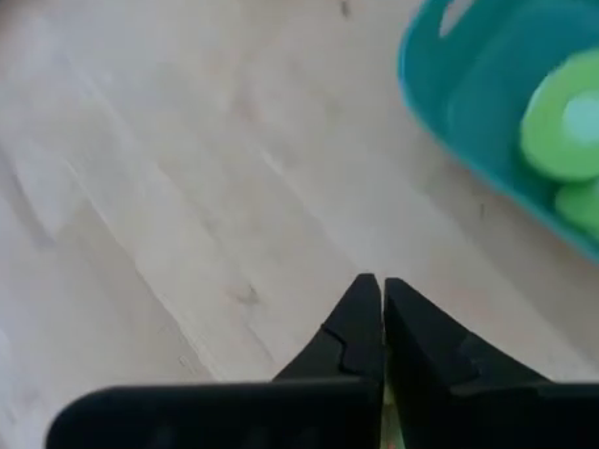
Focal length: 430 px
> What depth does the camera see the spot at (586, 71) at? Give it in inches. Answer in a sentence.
Measured from the camera, the spot at (586, 71) is 5.6 inches away.
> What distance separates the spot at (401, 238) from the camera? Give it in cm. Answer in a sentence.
The distance from the camera to the spot at (401, 238) is 19.1 centimetres.
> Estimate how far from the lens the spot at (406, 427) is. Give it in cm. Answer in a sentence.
From the viewpoint of this photo, the spot at (406, 427) is 8.3 centimetres away.
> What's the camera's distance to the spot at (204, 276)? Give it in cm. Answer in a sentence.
The spot at (204, 276) sits 22.7 centimetres from the camera.
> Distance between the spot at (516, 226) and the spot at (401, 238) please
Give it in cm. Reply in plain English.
Straight-line distance, the spot at (516, 226) to the spot at (401, 238): 5.0 centimetres.
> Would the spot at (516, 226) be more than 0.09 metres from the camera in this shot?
yep
